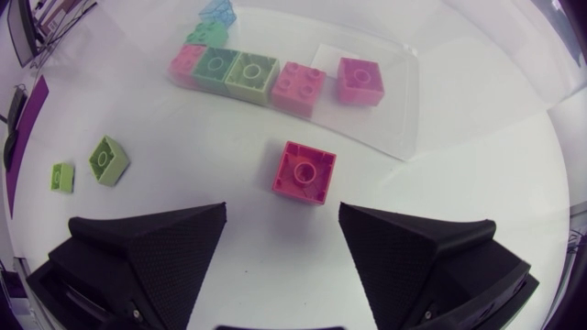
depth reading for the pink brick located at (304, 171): 13.1 centimeters.
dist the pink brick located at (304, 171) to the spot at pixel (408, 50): 19.1 centimeters.
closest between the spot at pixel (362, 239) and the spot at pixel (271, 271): The spot at pixel (362, 239).
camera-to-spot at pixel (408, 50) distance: 18.7 centimeters.
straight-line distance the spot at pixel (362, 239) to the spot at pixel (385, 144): 9.7 centimeters.
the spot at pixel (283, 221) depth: 13.7 centimeters.
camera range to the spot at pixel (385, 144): 15.3 centimeters.
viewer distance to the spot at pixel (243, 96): 16.0 centimeters.
